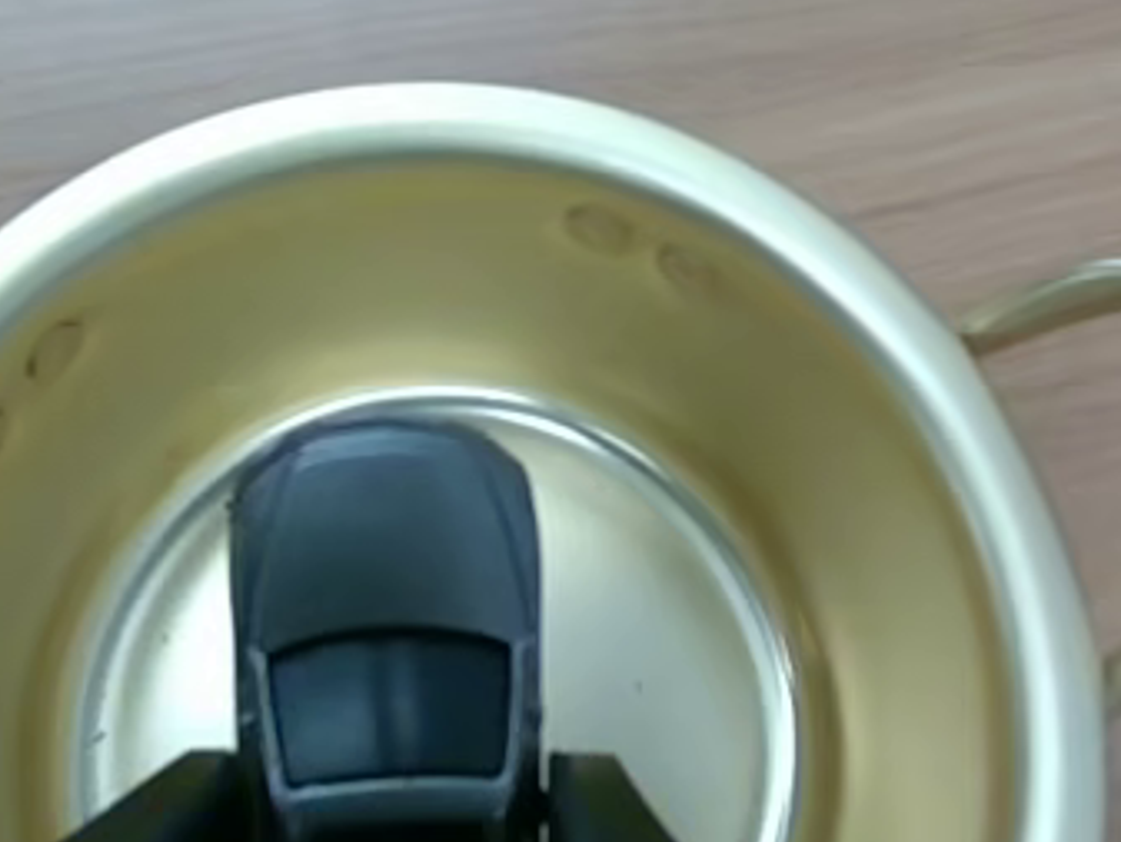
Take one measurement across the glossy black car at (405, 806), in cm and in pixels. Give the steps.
Physical size ≈ 2.3 cm
Opposite edges: (250, 811), (539, 803)
Size in pixels = √((539 − 250)² + (811 − 803)²) = 289 px
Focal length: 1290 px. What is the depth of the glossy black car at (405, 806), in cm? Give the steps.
Depth = focal length × physical size ÷ size in pixels = 1290 × 2.3 ÷ 289 = 10.3 cm
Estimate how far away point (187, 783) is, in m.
0.108
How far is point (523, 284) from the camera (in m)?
0.204
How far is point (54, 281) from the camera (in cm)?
16.6
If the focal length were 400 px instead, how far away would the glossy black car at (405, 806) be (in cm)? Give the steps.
Depth = focal length × physical size ÷ size in pixels = 400 × 2.3 ÷ 289 = 3.2 cm
